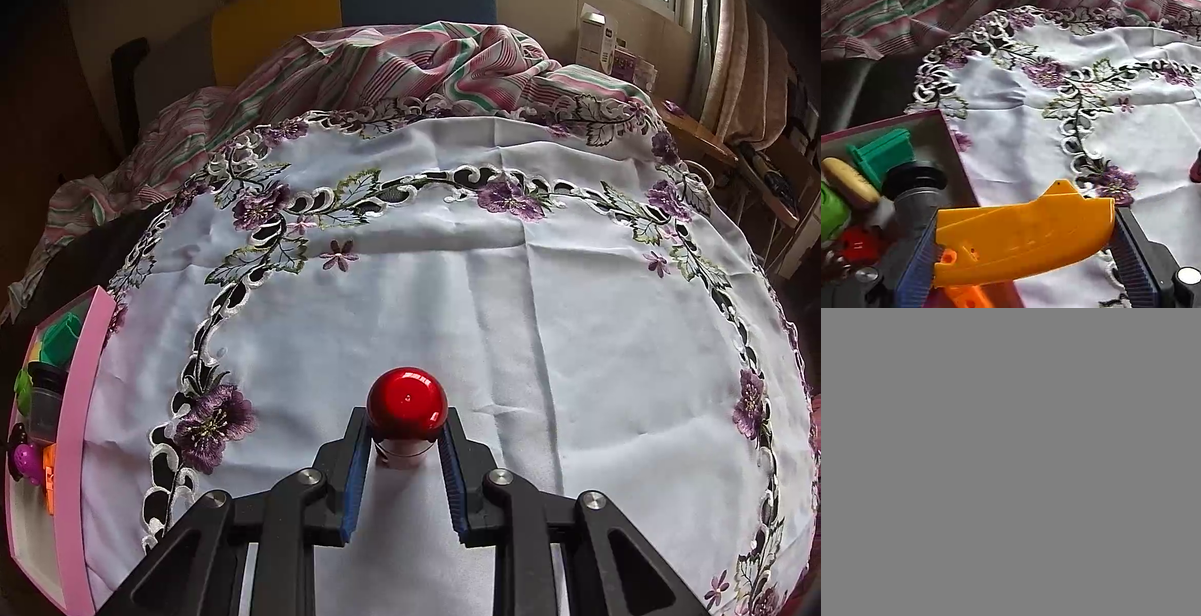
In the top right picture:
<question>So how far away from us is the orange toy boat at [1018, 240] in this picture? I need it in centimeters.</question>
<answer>It's about 10.7cm away.</answer>
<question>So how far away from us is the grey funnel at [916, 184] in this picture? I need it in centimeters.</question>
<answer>It's about 24.2cm away.</answer>
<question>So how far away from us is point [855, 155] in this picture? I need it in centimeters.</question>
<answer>It's about 27.1cm away.</answer>
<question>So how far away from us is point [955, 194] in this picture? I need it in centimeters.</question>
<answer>It's about 28.9cm away.</answer>
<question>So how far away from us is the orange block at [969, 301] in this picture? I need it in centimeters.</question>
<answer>It's about 20.7cm away.</answer>
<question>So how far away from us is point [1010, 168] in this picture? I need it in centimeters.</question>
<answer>It's about 32.6cm away.</answer>
